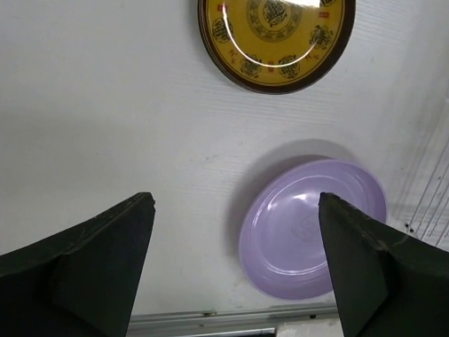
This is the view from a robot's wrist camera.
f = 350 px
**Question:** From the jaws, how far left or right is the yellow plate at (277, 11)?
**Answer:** Roughly 3.5cm right.

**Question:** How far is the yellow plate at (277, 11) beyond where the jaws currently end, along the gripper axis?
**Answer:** Close to 23.7cm.

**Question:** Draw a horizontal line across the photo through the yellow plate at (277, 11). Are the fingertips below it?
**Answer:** Yes.

